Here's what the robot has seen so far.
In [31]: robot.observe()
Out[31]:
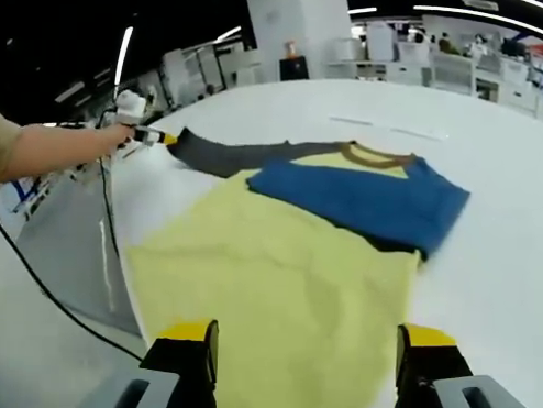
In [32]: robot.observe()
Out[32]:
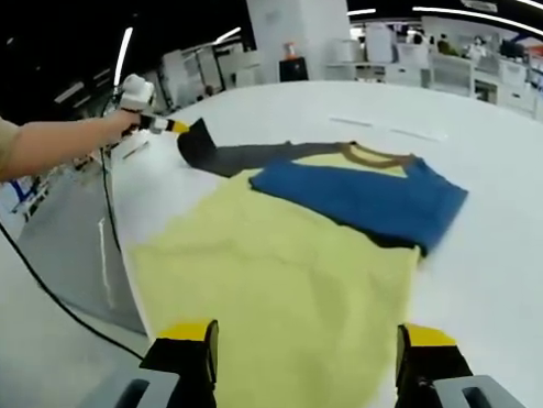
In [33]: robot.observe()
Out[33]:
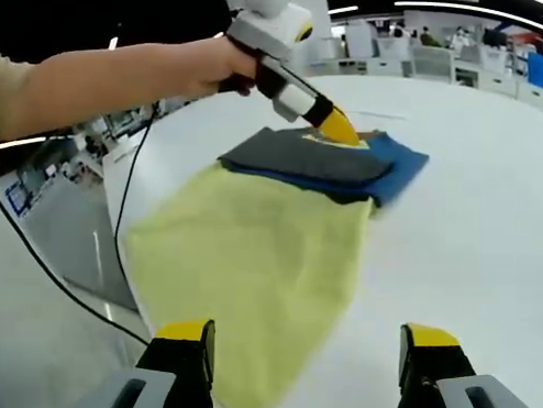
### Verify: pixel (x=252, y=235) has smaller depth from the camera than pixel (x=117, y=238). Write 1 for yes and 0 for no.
1

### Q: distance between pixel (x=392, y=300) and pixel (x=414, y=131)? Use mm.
~347 millimeters

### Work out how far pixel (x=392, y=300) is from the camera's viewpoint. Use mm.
~147 millimeters

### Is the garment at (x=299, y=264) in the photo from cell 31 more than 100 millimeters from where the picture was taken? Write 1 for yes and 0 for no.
1

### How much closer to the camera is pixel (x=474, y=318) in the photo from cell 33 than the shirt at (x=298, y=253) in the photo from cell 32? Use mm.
136 millimeters

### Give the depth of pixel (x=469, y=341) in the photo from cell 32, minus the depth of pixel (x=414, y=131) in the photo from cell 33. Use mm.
-252 millimeters

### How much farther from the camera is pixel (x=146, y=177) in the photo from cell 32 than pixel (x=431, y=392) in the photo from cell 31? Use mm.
549 millimeters

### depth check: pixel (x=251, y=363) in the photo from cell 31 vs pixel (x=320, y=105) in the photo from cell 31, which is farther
Pixel (x=320, y=105) in the photo from cell 31

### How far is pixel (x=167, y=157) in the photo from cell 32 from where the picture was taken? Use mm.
~678 millimeters

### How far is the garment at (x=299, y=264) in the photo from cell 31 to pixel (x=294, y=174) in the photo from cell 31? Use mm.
~175 millimeters

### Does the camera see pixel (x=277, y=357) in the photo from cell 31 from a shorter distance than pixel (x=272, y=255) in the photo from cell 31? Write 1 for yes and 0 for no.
1

